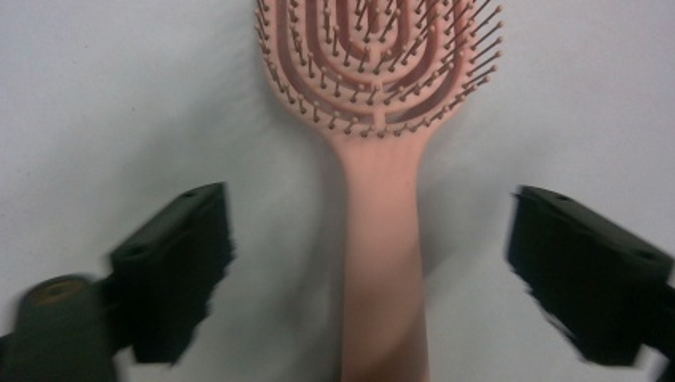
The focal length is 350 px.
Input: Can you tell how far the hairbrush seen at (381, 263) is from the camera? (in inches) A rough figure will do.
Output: Roughly 3in from the viewpoint.
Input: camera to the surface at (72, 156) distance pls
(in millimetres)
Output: It's roughly 119mm from the lens.
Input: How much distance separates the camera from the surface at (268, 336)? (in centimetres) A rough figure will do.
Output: Around 12cm.
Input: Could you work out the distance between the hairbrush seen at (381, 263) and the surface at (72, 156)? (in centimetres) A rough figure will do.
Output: approx 11cm
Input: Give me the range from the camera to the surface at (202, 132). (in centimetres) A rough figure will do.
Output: Depth: 12cm.
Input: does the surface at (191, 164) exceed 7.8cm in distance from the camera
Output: yes
